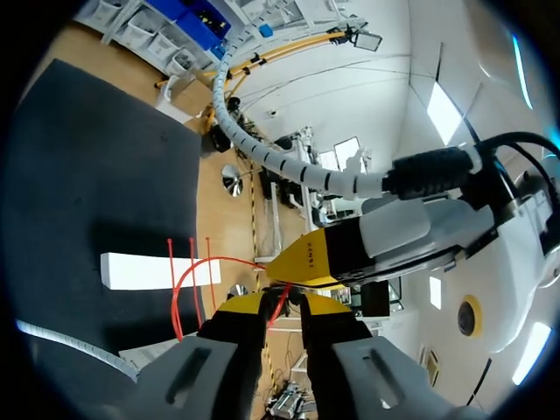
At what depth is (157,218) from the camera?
0.40 m

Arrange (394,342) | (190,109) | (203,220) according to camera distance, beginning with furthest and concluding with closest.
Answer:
(394,342), (203,220), (190,109)

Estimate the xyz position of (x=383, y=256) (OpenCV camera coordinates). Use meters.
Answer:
(0.043, 0.019, 0.070)

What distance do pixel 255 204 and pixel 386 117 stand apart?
2875 mm

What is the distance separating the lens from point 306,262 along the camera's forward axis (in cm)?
9.4

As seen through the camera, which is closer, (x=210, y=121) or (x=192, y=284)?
(x=192, y=284)

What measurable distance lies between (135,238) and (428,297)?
4537 mm

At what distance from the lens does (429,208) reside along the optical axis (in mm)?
63

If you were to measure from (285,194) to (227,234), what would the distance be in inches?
66.37

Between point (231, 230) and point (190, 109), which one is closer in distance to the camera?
point (190, 109)

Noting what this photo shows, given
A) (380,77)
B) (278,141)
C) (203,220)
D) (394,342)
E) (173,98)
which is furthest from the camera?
(394,342)

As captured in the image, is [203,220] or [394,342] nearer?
[203,220]

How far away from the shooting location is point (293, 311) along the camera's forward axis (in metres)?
2.83

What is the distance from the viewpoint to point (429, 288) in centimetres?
274.8

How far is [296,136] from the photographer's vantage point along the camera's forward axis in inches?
84.33

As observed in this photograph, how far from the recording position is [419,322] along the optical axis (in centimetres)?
304.6

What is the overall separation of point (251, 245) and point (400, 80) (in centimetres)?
321.2

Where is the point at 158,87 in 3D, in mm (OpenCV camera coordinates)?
(-1101, -1101, 1040)

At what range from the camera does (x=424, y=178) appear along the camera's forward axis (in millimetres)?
62

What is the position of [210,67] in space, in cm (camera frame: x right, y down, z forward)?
(-80.1, -157.5, 140.2)

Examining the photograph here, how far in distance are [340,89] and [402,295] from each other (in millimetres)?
5924

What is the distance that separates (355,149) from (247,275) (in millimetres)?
2039

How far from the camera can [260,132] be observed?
2910 millimetres
